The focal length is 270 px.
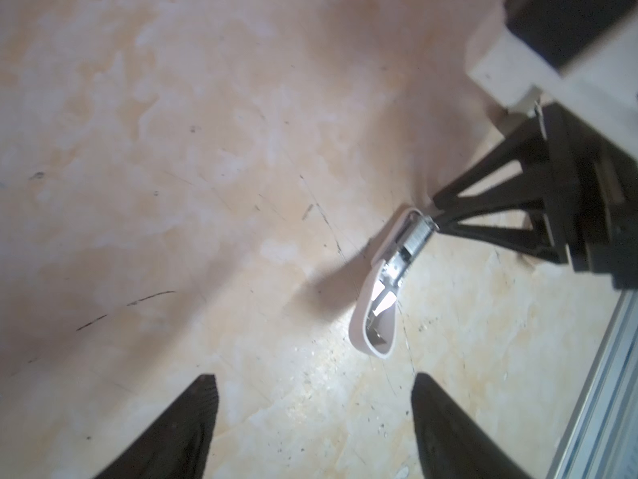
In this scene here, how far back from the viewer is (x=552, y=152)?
0.486 feet

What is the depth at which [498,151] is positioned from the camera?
18.1 cm

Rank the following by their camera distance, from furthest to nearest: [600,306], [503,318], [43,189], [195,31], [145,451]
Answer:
[600,306] > [503,318] > [195,31] > [43,189] > [145,451]

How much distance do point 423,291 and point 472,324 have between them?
6.0cm

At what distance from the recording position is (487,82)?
124mm

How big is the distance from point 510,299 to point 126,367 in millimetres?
303

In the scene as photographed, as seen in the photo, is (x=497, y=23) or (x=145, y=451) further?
(x=497, y=23)

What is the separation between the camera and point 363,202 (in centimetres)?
20.2

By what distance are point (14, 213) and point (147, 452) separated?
0.462ft

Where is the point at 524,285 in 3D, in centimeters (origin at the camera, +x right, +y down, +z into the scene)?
(19.8, 4.1, 26.7)

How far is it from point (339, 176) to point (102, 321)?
162mm

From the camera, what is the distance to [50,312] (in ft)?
0.44

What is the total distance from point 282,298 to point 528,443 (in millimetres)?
276

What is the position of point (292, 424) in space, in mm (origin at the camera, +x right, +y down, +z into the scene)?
(-17, 112, 179)

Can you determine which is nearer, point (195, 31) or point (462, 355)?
point (195, 31)

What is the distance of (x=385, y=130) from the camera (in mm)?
211

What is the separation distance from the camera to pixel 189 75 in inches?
6.30

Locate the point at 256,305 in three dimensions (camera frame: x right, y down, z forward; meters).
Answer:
(-0.040, 0.039, 0.172)

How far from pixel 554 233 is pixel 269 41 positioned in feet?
0.68

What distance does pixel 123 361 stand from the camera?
145 mm

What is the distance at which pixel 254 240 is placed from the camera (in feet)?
0.56

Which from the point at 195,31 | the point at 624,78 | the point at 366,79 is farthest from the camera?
the point at 366,79

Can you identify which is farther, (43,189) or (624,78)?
(43,189)
